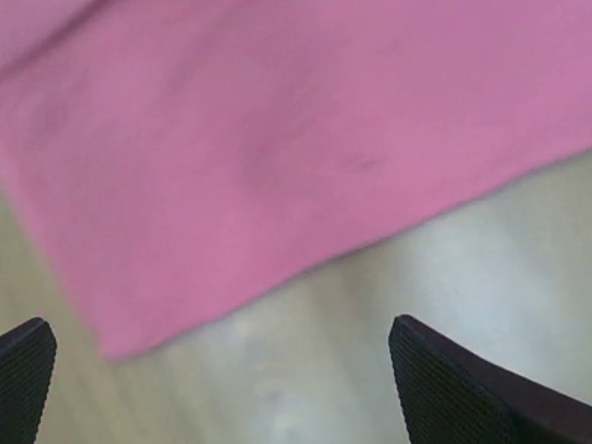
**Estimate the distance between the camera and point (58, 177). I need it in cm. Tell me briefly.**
About 29.2cm from the camera.

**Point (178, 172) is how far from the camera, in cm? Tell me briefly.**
Close to 28.7cm.

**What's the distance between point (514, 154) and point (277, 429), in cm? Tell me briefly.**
Somewhere around 17.1cm.

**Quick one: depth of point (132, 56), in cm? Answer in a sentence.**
The camera is 28.3cm from point (132, 56).

